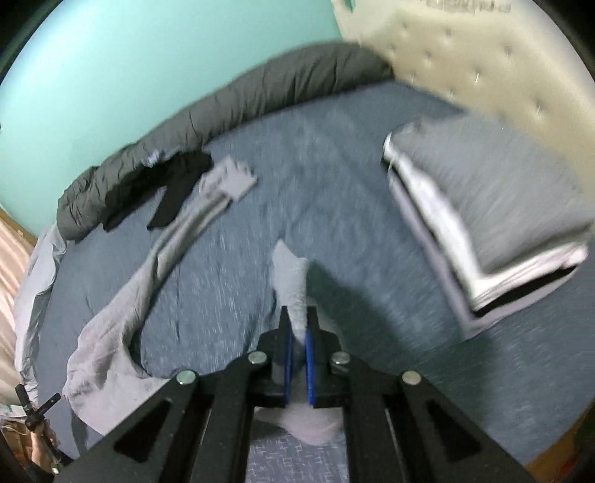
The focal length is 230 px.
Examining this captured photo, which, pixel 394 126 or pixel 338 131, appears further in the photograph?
pixel 338 131

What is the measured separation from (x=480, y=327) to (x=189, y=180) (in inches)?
30.77

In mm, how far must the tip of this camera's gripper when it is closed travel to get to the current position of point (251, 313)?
237

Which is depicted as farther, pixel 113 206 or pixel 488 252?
pixel 113 206

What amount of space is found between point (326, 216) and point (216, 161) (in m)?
0.47

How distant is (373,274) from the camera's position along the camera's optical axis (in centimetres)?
31.9

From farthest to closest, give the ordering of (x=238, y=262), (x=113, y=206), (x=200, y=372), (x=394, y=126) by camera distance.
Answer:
(x=113, y=206) > (x=394, y=126) > (x=238, y=262) > (x=200, y=372)

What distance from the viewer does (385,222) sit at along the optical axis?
361 millimetres

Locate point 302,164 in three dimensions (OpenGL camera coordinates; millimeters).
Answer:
(12, 214, -521)

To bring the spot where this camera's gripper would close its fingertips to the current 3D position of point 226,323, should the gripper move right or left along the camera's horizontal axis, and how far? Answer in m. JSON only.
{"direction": "left", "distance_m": 0.117}

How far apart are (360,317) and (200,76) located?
3.953ft

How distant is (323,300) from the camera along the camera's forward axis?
324mm

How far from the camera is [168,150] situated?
70.0 centimetres

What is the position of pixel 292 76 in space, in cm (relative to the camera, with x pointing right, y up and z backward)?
(-1.7, 62.0, -62.4)

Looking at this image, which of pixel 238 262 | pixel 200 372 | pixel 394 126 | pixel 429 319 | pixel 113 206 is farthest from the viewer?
pixel 113 206

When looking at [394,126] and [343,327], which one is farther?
[394,126]

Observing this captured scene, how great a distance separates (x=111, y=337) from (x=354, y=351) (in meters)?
0.54

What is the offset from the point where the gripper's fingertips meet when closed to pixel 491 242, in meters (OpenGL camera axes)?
(0.153, 0.045, -0.004)

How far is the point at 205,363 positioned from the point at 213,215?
0.33 metres

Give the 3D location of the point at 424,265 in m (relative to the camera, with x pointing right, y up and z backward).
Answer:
(0.185, -0.018, -0.295)

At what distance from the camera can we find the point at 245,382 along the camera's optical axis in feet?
0.22

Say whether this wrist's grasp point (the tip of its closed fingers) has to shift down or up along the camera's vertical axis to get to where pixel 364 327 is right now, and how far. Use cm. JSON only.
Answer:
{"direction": "down", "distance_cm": 6.2}

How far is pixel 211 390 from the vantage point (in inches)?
2.55

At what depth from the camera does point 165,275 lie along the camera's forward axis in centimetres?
44.9

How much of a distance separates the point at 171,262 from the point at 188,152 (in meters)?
0.49

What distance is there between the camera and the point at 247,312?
0.35 m

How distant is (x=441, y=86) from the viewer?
443 mm
